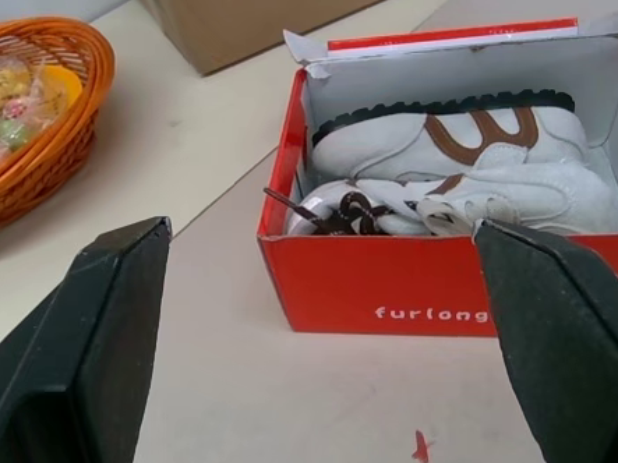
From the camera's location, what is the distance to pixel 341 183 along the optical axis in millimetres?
279

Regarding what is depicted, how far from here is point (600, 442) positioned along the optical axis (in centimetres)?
6.9

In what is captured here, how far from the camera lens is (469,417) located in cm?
26.5

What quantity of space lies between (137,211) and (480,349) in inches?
10.09

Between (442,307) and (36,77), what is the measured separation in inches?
15.89

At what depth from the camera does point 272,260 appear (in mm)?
264

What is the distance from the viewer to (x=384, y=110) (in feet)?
1.085

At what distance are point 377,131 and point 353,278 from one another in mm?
96

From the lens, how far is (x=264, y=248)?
258 mm

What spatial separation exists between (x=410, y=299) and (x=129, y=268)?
0.215 metres

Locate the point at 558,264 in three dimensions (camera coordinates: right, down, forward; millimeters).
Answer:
(35, 5, 78)

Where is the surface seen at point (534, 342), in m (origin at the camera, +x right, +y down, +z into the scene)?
(0.033, 0.016, 0.084)

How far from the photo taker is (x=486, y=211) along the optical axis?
0.851ft

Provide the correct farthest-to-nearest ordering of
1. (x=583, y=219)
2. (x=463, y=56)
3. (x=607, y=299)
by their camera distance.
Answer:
(x=463, y=56) → (x=583, y=219) → (x=607, y=299)

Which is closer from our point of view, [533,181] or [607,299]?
[607,299]

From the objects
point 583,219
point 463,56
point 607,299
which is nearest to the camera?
point 607,299

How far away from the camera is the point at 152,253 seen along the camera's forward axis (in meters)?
0.091

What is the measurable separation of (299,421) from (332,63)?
0.205 m

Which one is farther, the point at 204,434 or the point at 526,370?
the point at 204,434

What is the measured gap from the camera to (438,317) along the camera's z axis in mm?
284

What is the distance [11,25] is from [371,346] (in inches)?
17.98

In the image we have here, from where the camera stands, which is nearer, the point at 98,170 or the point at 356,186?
the point at 356,186

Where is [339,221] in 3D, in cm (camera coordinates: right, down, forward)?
(1.5, -0.5, 26.6)
